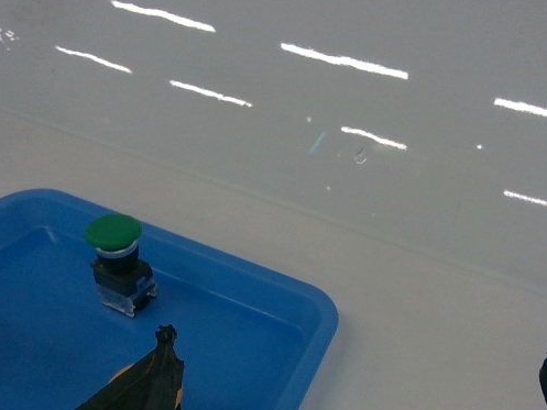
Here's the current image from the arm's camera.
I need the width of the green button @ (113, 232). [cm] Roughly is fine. ~4 cm
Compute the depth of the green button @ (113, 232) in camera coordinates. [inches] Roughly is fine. ~12 in
